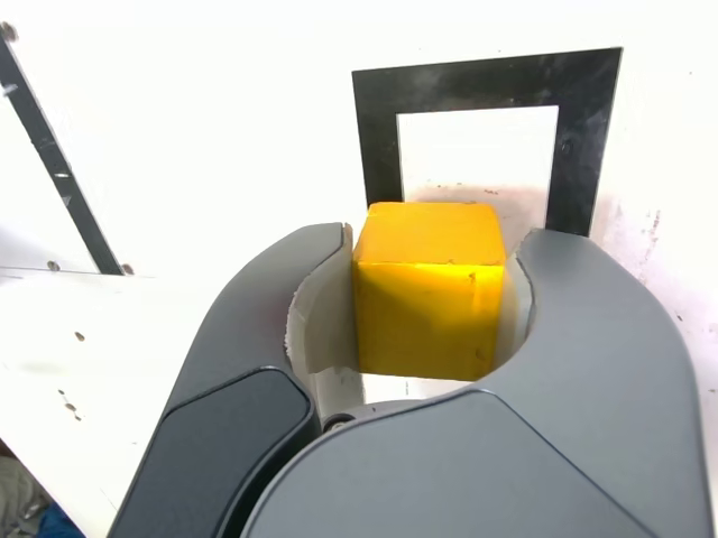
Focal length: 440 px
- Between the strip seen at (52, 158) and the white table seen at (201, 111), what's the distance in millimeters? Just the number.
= 108
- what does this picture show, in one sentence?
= a grey gripper with a yellow-orange cube between its fingers, next to a black square outline on a white surface.
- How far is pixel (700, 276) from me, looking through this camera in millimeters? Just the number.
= 183
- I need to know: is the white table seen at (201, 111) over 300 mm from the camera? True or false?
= False
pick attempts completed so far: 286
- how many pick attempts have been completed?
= 286 pick attempts
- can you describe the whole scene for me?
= a grey two-fingered gripper has a yellow-orange cube between its fingers over a white surface with some scuffs and marks. a black square outline sits just beyond the cube, and a black strip runs along the left side. a bit of something blue shows in the bottom left corner.
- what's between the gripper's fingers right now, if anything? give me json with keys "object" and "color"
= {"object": "cube", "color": "yellow-orange"}
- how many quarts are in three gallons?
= there are 12 quarts in three gallons.
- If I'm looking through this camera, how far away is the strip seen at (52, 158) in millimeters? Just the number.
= 245
